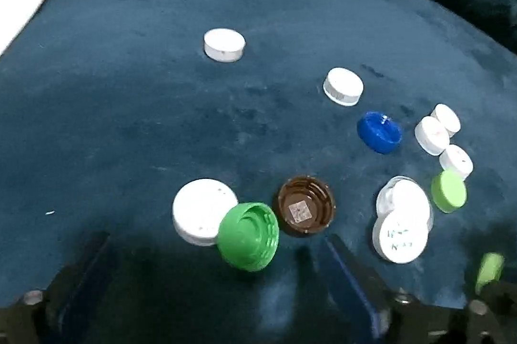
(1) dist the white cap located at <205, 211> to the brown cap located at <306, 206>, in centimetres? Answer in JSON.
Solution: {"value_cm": 5}
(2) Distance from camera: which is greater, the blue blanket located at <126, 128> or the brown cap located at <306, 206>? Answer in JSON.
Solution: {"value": "blue blanket"}
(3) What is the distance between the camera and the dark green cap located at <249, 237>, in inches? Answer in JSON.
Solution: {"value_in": 5}
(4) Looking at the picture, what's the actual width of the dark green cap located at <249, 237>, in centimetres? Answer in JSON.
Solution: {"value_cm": 3}
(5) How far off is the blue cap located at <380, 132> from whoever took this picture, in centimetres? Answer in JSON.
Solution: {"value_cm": 17}
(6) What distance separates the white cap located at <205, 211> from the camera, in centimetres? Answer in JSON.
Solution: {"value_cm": 13}
